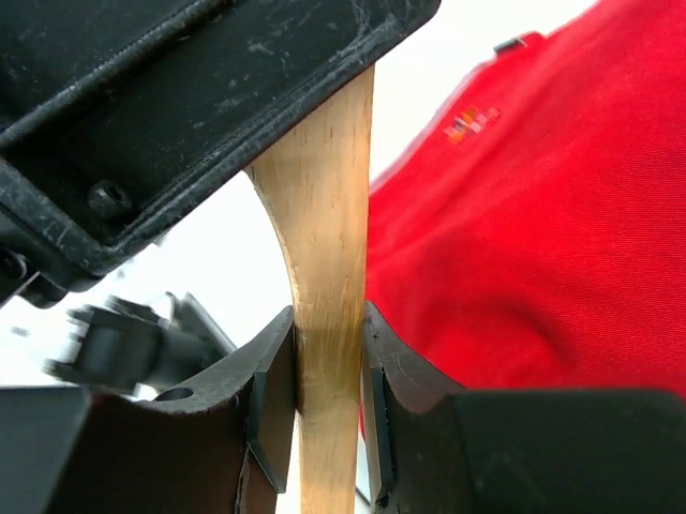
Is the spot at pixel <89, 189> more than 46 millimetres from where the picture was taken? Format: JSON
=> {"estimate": true}
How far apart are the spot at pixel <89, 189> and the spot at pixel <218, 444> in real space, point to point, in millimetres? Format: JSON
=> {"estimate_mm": 47}
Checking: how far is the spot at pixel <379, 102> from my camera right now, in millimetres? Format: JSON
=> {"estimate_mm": 462}
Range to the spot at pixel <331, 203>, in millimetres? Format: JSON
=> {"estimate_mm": 106}
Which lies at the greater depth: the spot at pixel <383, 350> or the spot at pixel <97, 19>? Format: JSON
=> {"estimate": "spot at pixel <383, 350>"}
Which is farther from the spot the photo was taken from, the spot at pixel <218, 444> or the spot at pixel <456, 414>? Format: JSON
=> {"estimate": "spot at pixel <218, 444>"}
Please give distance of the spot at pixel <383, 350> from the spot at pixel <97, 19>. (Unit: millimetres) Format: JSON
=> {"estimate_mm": 84}
